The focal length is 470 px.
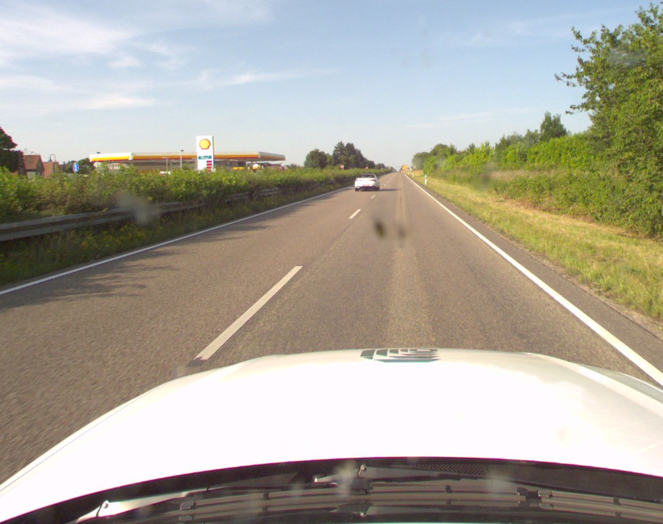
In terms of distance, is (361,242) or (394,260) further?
(361,242)

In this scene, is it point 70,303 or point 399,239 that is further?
point 399,239

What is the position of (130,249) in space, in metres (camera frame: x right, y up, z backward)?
(-4.16, 0.34, -10.78)

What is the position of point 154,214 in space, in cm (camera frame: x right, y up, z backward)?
(-456, 130, -1315)

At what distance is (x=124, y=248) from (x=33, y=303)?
4168 mm

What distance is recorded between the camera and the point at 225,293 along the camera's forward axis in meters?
6.46

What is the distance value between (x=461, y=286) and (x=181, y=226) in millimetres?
9328

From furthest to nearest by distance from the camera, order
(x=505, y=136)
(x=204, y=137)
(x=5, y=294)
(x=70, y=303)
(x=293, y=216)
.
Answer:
1. (x=505, y=136)
2. (x=204, y=137)
3. (x=293, y=216)
4. (x=5, y=294)
5. (x=70, y=303)

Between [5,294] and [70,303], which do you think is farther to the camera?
[5,294]

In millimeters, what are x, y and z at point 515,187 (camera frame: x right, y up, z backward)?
(10664, 4158, -25853)

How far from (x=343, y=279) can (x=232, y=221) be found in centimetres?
968

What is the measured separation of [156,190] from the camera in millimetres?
12453

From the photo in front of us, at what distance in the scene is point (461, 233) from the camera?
11434 mm

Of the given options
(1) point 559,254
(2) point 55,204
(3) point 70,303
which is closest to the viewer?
(3) point 70,303

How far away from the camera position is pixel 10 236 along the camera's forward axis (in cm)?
864

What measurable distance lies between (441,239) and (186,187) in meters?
8.11

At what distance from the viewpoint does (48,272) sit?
849 cm

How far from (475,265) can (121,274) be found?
5.56 m

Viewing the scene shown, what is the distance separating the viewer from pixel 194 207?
1536 centimetres

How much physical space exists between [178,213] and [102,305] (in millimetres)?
8630

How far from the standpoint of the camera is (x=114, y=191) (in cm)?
1136

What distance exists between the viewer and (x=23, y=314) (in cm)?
599

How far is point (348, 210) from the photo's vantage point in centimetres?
1920
